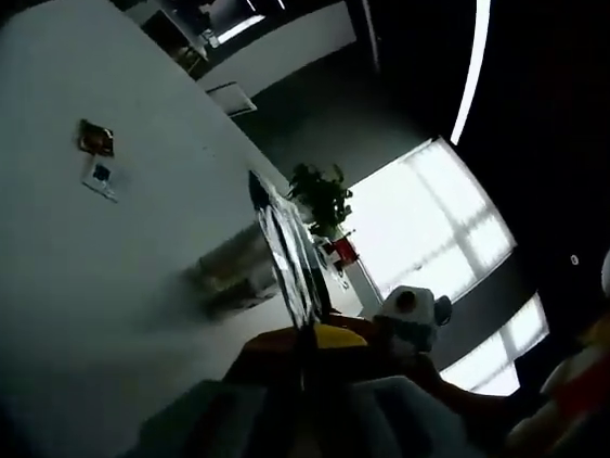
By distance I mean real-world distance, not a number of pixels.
> Estimate the distance that separates pixel <126, 167> and pixel <241, 339>. No need to be exact.
Best guess: 31 cm.
> Less than 11 cm from the camera: is that where pixel <126, 167> is? True or false?
false
> How far apart, point to point, are pixel <106, 283> and pixel <156, 379>? No need to be exact.
That's roughly 11 cm.
> Which is closest to the camera between pixel <106, 283> and pixel <414, 138>?
Pixel <106, 283>.
> Estimate depth: pixel <156, 379>. No need to be exact.
I'd say 15 cm.
> Depth reading at pixel <371, 125>? No need to be exact.
275 cm, roughly.
